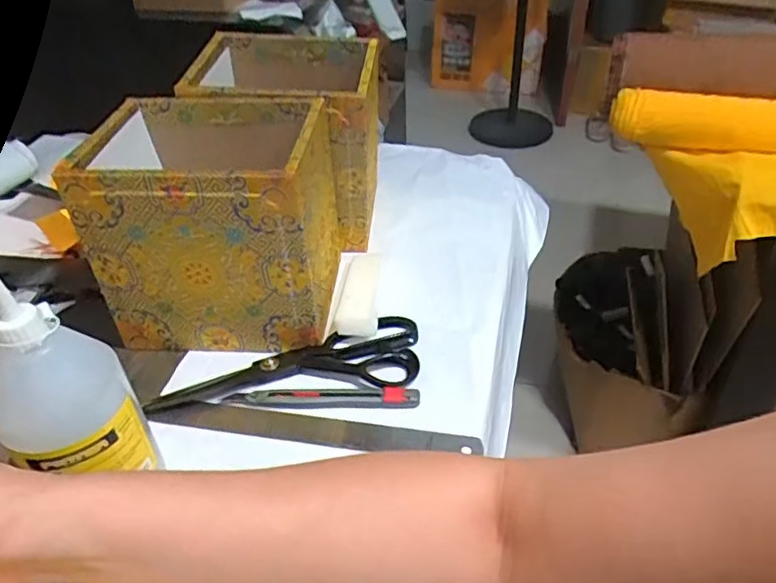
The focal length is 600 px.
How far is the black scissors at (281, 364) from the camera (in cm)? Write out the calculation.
Opposite edges: (145, 404), (417, 376)
True size parallel to the image plane ≈ 24.1 cm
Apparent size = √((417 − 145)² + (404 − 376)²) = 273 px
Depth = focal length × true size / apparent size = 600 × 24.1 / 273 = 53.0 cm
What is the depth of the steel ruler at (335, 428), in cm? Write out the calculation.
Opposite edges: (162, 411), (483, 452)
True size parallel to the image plane ≈ 25.8 cm
Apparent size = √((483 − 162)² + (452 − 411)²) = 324 px
Depth = focal length × true size / apparent size = 600 × 25.8 / 324 = 47.8 cm
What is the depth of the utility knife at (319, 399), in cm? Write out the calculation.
Opposite edges: (224, 398), (419, 397)
True size parallel to the image plane ≈ 16.2 cm
Apparent size = √((419 − 224)² + (398 − 397)²) = 195 px
Depth = focal length × true size / apparent size = 600 × 16.2 / 195 = 49.8 cm
